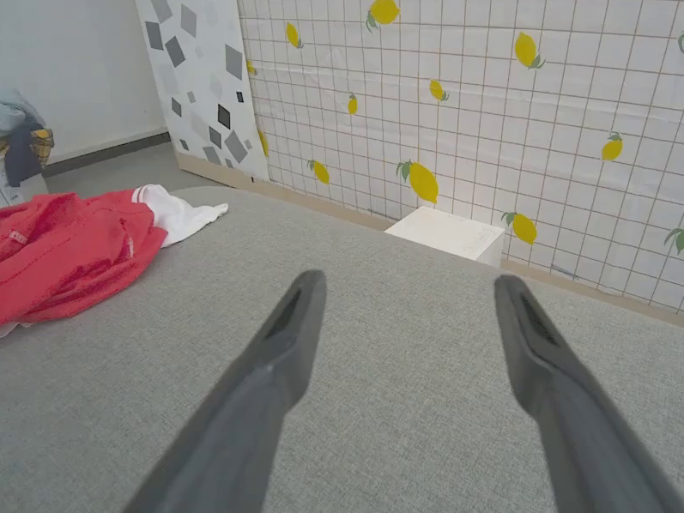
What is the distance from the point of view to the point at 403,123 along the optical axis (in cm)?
95.1

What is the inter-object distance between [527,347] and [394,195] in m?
1.01

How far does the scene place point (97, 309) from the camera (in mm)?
384

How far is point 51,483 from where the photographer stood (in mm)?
253

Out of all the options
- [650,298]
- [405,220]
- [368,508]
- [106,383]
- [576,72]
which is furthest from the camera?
[405,220]

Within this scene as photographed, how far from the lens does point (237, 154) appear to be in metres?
1.43

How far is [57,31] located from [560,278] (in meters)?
1.90

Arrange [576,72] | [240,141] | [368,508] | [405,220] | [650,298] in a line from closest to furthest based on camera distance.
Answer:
[368,508], [576,72], [650,298], [405,220], [240,141]

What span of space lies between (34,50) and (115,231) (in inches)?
64.10

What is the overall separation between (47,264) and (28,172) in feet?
3.89

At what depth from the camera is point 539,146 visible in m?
0.77

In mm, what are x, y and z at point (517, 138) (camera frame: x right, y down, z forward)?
(346, -233, 793)

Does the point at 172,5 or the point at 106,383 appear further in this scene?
the point at 172,5

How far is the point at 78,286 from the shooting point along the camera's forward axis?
37.4 cm

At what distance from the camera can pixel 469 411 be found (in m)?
0.26

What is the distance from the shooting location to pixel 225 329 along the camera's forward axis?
1.123 feet

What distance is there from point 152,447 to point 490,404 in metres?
0.20

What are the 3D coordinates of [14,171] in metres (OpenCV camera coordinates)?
(-0.928, -0.244, 1.289)

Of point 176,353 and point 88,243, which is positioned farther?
point 88,243

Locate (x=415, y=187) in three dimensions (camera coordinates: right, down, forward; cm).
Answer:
(18.2, -16.8, 101.2)

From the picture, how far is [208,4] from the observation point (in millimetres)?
1188

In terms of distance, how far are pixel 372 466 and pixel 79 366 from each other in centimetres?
22.7

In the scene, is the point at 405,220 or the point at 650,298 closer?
the point at 650,298
